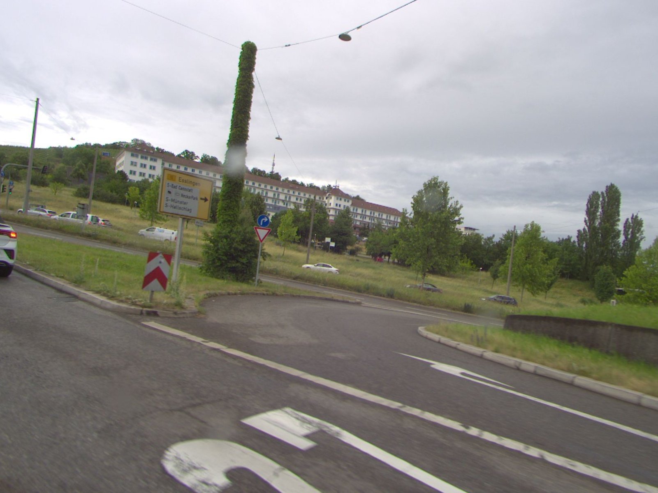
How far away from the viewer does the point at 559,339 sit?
964 cm

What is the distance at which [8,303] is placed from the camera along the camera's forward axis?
7090mm

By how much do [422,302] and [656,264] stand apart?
46.7 metres

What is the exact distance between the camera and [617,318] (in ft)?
30.2

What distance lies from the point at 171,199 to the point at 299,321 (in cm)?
691

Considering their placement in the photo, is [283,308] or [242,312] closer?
[242,312]

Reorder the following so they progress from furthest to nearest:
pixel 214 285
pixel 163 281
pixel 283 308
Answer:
pixel 214 285 → pixel 283 308 → pixel 163 281

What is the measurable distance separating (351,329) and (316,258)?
57.4 metres

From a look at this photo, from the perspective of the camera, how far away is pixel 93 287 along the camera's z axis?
29.5 ft

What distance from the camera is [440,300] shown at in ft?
108

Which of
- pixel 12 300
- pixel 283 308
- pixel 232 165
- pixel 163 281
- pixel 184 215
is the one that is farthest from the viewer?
pixel 232 165

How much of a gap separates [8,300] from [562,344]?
1117cm

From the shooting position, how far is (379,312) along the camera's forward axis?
68.9ft

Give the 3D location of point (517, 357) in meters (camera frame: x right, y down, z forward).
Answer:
(3.98, 2.25, 8.26)

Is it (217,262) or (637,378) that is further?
(217,262)

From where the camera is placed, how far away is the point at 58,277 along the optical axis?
995 centimetres

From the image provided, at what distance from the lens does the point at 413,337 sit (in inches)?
442

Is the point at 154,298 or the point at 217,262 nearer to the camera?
the point at 154,298

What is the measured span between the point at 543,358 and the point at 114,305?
27.5 ft

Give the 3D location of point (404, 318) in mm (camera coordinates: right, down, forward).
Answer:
(3762, 3430, 19904)

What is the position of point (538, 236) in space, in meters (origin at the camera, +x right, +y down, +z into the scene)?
(29.90, -1.35, 56.06)

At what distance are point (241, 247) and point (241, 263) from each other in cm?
90

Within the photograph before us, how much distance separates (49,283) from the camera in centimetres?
953
